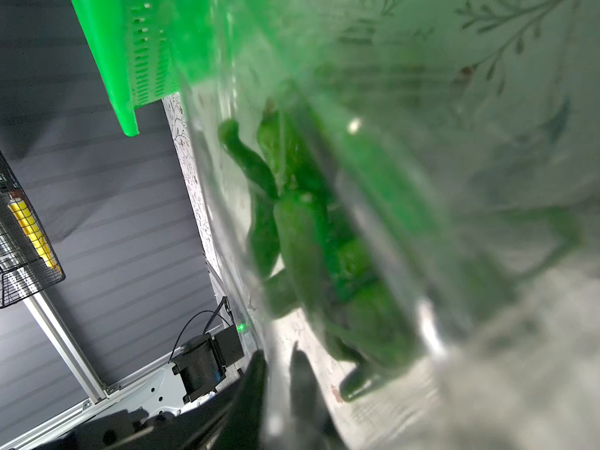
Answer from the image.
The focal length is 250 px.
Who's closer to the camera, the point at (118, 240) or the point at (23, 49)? The point at (23, 49)
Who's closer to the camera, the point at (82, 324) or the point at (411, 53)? The point at (411, 53)
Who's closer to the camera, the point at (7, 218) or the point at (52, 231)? The point at (7, 218)
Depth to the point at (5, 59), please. 15.5 inches
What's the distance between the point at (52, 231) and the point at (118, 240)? 4.8 inches
